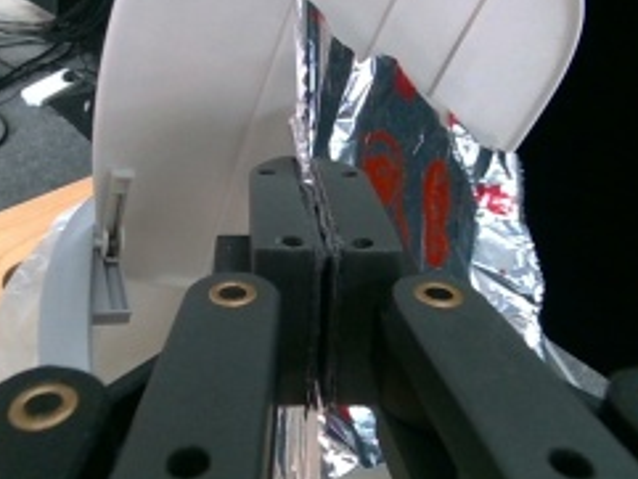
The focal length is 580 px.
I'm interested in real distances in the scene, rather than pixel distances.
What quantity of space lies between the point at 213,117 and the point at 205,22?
3.1 cm

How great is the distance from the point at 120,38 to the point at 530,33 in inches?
5.39

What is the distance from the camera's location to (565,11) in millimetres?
198

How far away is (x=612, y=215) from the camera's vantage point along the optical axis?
107.3cm

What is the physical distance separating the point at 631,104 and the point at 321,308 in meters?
1.067

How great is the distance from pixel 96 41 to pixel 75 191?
57.04 inches

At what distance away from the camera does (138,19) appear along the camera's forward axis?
0.468 feet

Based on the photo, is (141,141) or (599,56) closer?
(141,141)

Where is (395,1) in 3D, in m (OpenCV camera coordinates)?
(0.023, -0.072, 0.173)

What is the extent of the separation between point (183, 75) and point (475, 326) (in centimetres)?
11.8

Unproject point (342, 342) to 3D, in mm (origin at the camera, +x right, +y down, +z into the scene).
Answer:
(3, 16, 93)

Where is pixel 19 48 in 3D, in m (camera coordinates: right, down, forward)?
(-0.983, -0.625, 1.772)

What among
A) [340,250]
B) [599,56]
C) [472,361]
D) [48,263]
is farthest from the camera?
[599,56]

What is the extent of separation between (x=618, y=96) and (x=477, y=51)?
937 mm

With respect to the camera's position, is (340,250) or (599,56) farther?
(599,56)

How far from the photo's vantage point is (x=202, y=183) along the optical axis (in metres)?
0.191

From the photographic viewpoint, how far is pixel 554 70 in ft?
0.708

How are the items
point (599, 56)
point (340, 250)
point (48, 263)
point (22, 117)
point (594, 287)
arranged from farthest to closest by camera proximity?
point (22, 117) > point (594, 287) > point (599, 56) > point (48, 263) > point (340, 250)

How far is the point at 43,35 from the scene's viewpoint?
182.9 cm

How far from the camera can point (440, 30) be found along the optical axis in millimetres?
187

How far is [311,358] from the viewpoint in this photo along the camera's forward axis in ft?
0.308

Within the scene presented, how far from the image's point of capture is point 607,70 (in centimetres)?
99.8

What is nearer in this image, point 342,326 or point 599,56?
point 342,326
